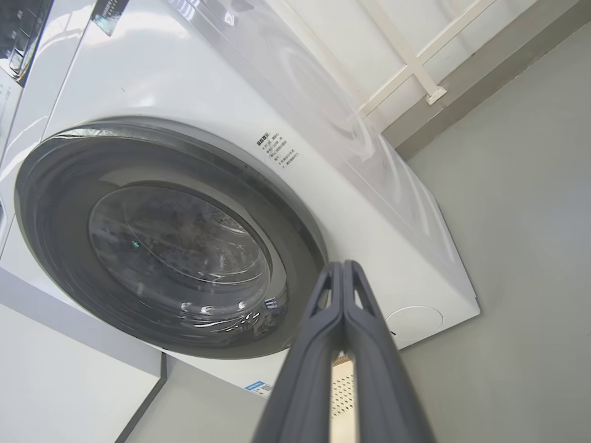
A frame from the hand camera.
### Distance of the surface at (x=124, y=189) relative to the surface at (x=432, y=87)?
917 mm

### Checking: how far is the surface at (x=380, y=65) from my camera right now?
924 mm

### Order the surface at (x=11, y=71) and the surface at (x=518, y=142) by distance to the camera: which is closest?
the surface at (x=11, y=71)

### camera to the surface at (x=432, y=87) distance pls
909 mm

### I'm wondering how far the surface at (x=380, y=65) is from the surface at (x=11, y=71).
887 mm

